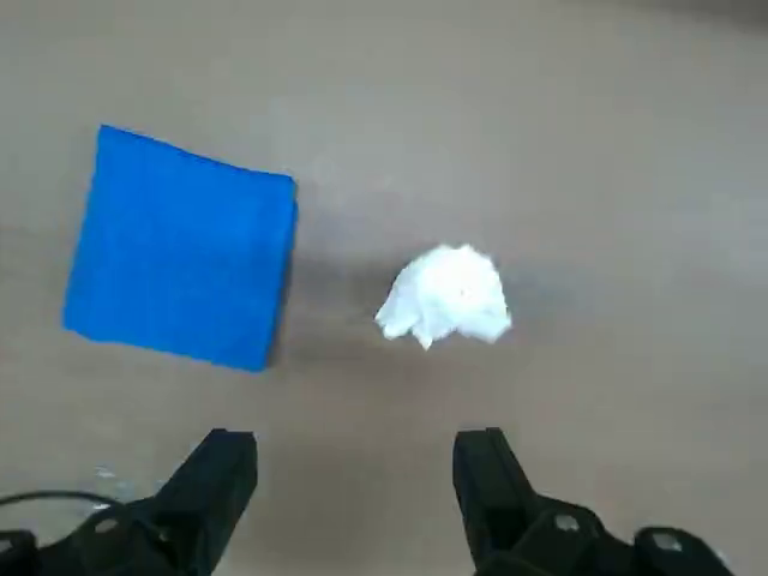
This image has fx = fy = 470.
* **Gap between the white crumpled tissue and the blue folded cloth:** 91mm
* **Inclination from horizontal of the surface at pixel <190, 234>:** 5°
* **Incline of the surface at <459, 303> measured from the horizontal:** 16°
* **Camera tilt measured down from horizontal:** 81°
